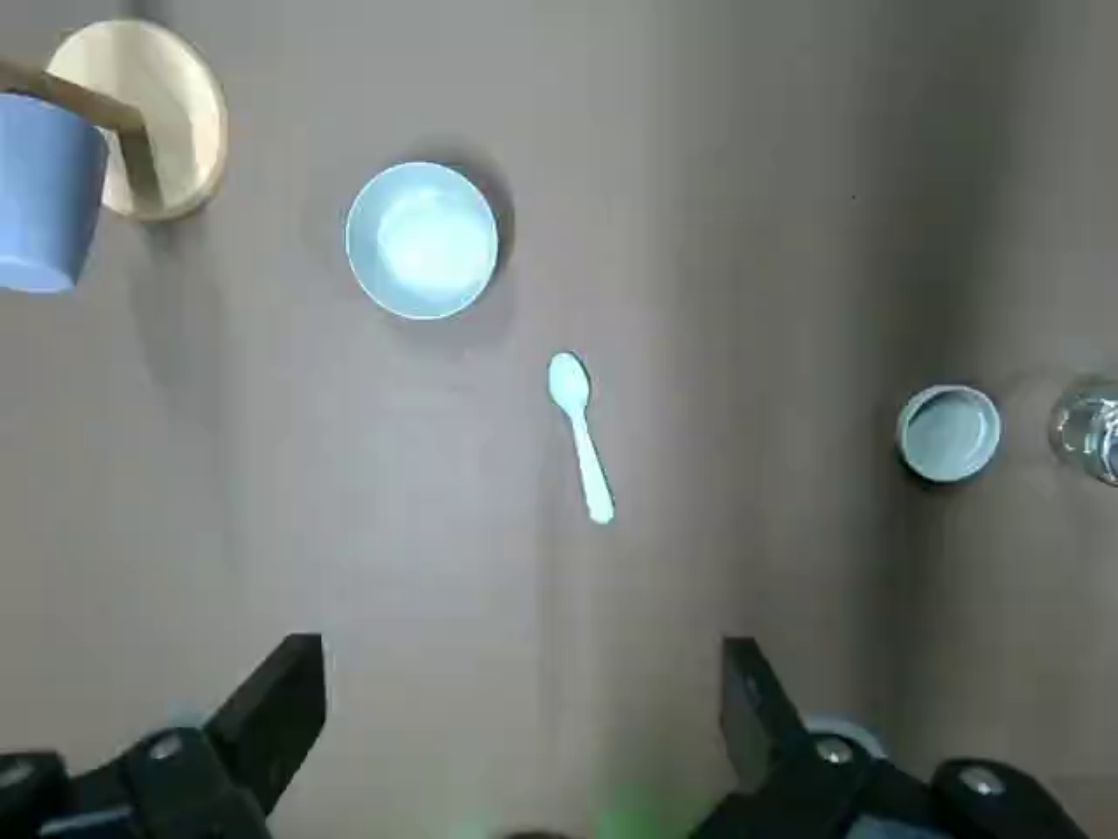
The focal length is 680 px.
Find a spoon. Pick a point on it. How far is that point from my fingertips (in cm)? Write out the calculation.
Where the fingertips would meet: at (526, 649), depth ≈ 15.6 cm
Spoon: at (568, 383), depth ≈ 59.0 cm
Ahead = object depth - fingertip depth = 59.0 - 15.6 = 43.4 cm
Right of the fingertips ≈ 1.4 cm
Down from the fingertips ≈ -9.0 cm
Straight-line distance = √(ahead² + right² + down²) = √(43.4² + 1.4² + (-9.0)²) = 44.3 cm
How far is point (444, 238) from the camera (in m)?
0.566
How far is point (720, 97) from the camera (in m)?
0.545
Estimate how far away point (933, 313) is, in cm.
58.0
